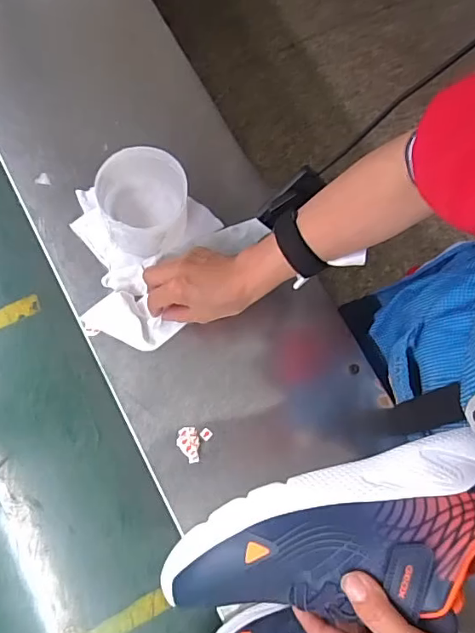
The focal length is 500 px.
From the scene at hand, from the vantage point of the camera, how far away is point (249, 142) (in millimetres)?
1401

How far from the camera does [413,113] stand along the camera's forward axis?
57.58 inches

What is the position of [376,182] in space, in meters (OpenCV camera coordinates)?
(0.108, -0.104, 0.386)

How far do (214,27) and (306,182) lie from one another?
4.022ft

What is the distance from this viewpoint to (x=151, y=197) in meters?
0.57

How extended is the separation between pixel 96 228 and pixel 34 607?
401 mm

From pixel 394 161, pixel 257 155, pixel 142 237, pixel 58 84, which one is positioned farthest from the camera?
pixel 257 155

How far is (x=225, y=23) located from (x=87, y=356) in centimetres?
129.9

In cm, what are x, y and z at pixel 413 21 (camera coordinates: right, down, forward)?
(54.1, -90.8, 153.7)

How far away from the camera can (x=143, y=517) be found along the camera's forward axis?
528 millimetres

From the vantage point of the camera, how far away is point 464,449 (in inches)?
13.70

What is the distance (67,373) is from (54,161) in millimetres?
253

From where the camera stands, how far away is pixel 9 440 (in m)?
0.54

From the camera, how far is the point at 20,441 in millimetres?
542

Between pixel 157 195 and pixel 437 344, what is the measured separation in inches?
13.30

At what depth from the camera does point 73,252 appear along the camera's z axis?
22.04 inches

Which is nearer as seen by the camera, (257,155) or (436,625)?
(436,625)

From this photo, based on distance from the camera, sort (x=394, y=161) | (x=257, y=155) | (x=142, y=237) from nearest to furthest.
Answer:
(x=394, y=161), (x=142, y=237), (x=257, y=155)

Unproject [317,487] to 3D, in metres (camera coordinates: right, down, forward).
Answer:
(0.056, 0.118, 0.345)

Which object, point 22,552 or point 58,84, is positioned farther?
point 58,84

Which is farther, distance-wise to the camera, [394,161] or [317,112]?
[317,112]

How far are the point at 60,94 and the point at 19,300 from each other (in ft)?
0.86

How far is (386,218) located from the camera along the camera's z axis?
0.40 meters
